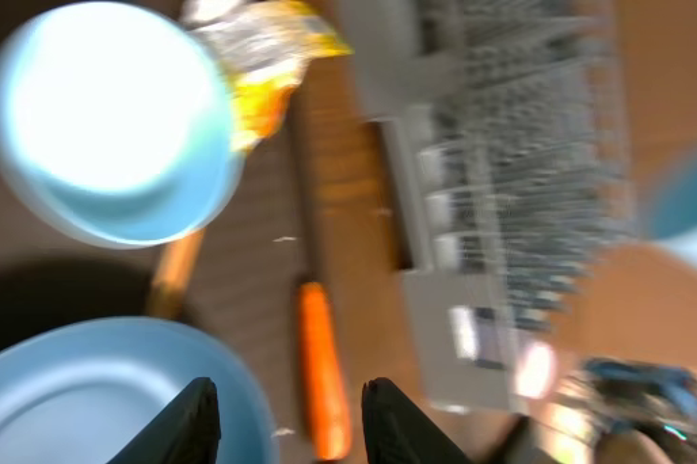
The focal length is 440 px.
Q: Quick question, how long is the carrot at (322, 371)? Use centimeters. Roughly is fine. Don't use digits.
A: fourteen centimetres
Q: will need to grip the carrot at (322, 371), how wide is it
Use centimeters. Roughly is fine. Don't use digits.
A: three centimetres
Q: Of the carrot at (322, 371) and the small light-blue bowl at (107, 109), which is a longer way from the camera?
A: the carrot
